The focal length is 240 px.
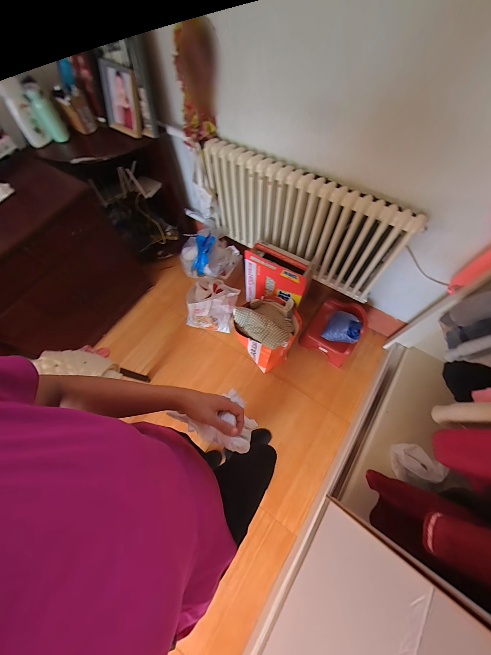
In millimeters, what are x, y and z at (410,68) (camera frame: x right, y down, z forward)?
(641, -1008, 931)

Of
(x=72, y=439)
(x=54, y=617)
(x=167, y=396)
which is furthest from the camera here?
(x=167, y=396)

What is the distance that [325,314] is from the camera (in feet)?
4.51

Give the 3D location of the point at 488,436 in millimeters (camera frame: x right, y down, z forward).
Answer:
(551, 248, 543)

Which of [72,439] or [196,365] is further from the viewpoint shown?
[196,365]

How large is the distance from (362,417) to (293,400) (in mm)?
373

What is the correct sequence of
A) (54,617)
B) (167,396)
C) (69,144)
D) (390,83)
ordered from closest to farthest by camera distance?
(54,617) < (167,396) < (390,83) < (69,144)

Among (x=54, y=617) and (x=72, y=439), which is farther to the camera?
(x=72, y=439)

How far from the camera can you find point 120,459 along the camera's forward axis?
0.26 meters

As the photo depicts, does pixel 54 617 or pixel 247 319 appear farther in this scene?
pixel 247 319

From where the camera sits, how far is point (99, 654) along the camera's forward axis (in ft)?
0.51

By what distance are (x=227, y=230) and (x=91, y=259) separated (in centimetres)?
76.5

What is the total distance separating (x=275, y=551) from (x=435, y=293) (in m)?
1.44

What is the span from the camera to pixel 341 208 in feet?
3.07

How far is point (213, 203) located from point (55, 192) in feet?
2.40

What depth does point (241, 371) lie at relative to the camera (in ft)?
4.78

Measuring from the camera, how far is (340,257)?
115.2 cm

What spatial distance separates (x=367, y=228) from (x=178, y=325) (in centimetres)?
119.5

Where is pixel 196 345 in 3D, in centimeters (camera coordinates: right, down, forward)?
(-31.9, 11.5, 155.2)

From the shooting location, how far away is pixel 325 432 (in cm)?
131.2

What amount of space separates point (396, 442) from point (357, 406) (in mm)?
258

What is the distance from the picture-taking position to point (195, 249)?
146.6 centimetres

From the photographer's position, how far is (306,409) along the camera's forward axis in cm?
138.9
